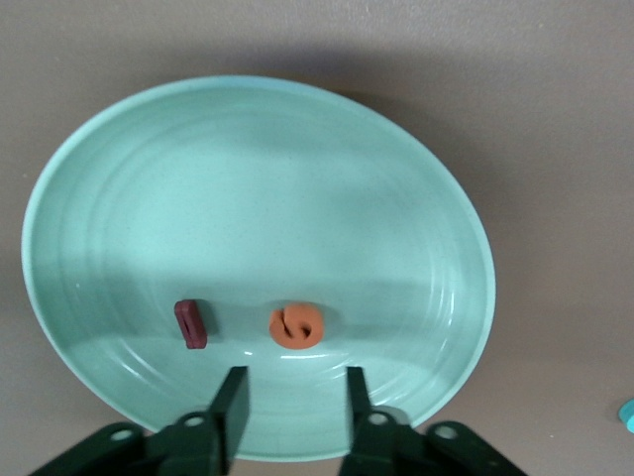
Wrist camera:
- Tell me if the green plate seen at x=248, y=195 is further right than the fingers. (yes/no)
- No.
